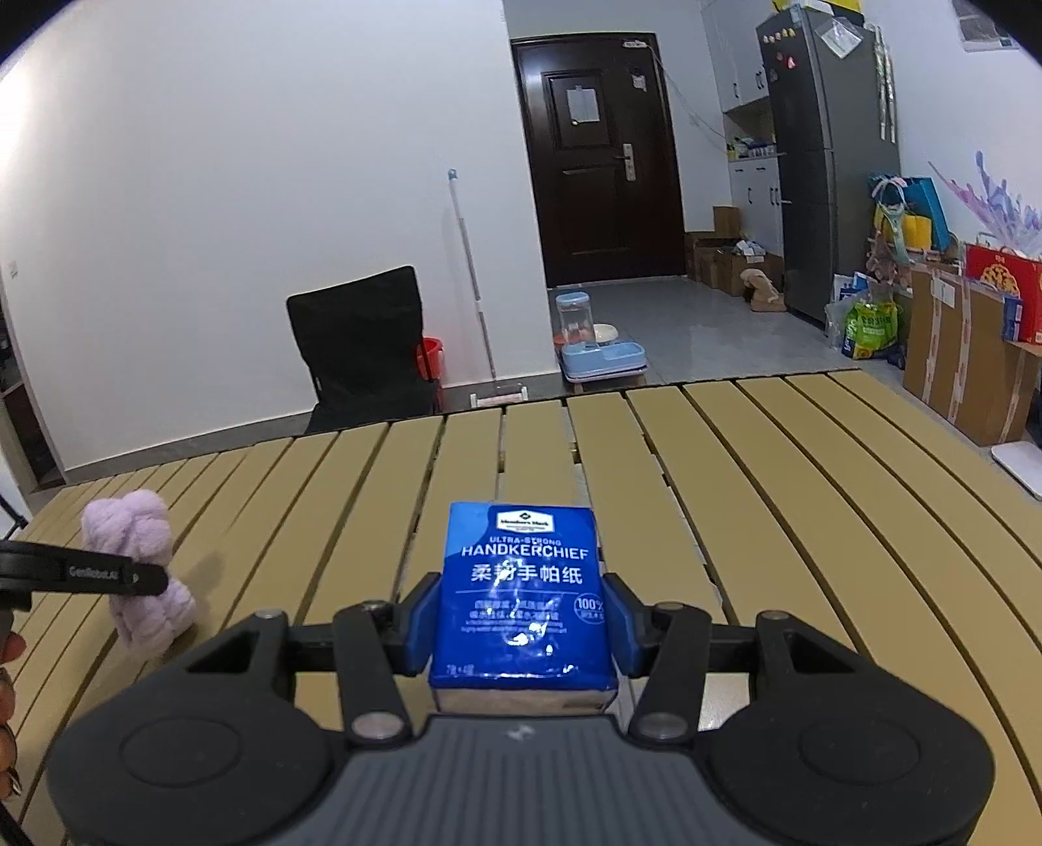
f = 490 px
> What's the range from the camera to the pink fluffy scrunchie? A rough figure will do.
About 21 centimetres.
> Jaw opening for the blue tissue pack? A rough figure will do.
Probably around 4 centimetres.
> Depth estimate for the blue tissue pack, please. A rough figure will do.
It's about 13 centimetres away.
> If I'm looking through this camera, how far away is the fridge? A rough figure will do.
Roughly 147 centimetres.
